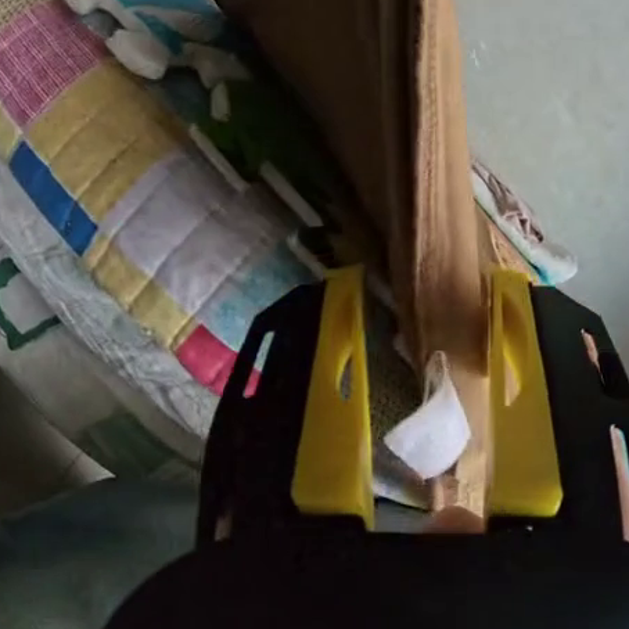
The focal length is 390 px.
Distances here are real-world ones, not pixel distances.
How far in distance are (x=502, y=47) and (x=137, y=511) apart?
62.53 inches

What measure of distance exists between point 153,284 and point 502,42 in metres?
1.450

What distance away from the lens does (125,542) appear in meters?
0.316

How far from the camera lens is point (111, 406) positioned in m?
0.488

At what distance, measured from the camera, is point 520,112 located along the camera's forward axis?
46.32 inches

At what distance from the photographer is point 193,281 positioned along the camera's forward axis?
0.881ft

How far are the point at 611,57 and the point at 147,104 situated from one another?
1.566 metres

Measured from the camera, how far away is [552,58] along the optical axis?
102.2 centimetres

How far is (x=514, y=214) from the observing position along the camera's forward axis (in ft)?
3.024

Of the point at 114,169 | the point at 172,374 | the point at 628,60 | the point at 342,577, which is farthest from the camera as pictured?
the point at 628,60

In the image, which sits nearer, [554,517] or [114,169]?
[554,517]

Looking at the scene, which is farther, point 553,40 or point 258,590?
point 553,40

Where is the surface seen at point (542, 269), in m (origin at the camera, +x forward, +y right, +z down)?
(0.992, 0.660, -0.126)

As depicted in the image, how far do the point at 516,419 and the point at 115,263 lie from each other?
0.906 feet

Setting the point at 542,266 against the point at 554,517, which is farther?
the point at 542,266

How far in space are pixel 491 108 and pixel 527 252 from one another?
650 millimetres

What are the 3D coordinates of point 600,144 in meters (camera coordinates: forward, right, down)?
(1.120, 1.077, -0.661)

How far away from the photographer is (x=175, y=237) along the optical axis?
0.264 m

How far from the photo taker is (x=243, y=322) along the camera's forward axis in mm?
273

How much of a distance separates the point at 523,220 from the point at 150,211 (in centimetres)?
97.0

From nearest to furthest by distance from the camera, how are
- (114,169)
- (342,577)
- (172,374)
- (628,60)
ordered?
(342,577)
(114,169)
(172,374)
(628,60)

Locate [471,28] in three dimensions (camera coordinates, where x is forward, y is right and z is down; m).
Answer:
(1.071, 0.503, -1.030)

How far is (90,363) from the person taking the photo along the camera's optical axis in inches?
17.93
